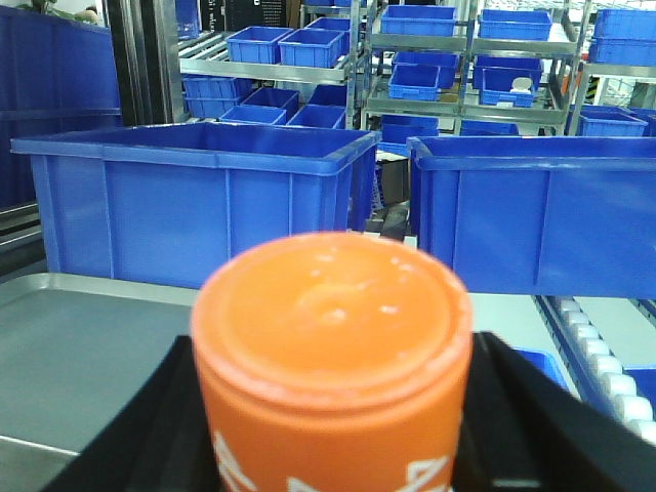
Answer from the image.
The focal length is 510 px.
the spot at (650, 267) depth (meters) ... 0.61
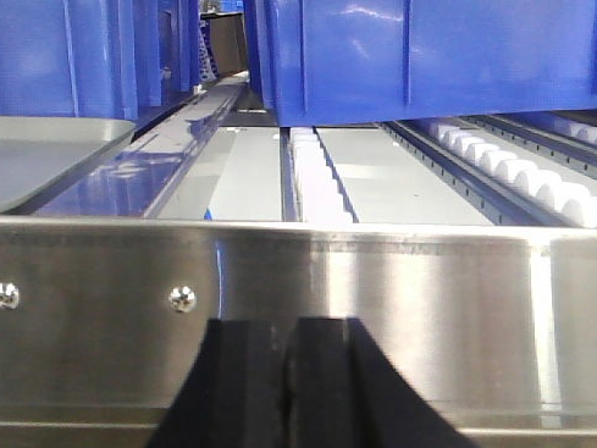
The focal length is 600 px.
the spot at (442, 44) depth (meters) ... 0.58
